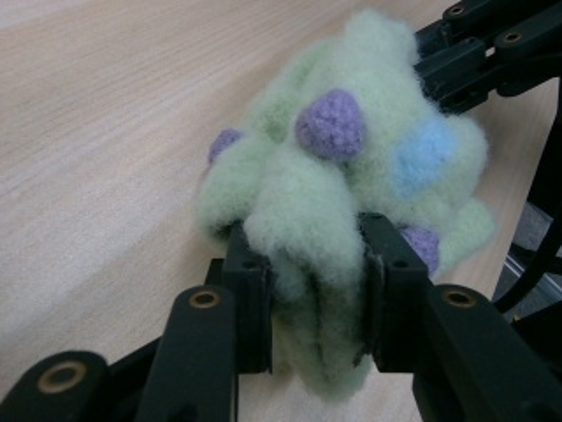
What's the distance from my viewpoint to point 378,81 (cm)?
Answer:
around 8.9 cm
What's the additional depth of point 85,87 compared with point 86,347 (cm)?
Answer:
around 3.1 cm
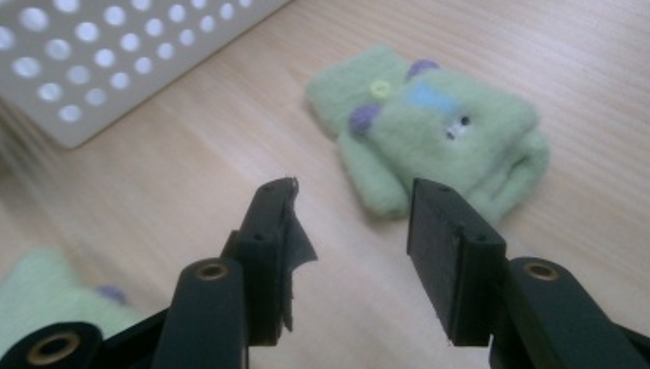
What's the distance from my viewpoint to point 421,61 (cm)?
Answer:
around 20.0 cm
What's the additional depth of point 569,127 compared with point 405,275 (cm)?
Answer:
around 3.6 cm
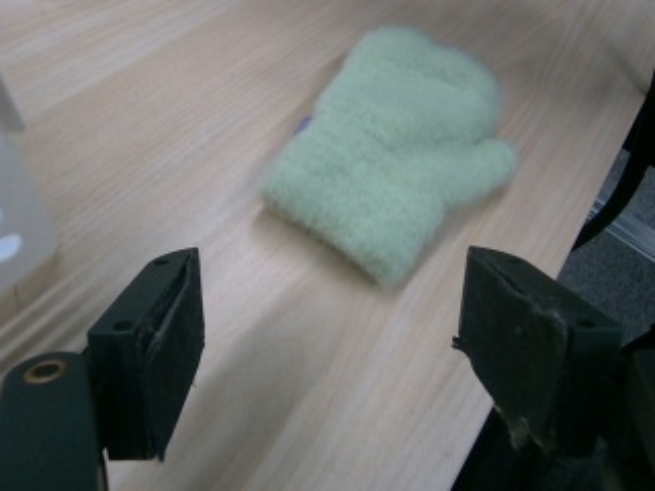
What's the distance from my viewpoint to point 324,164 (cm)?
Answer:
around 14.8 cm
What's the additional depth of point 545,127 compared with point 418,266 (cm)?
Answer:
around 5.6 cm
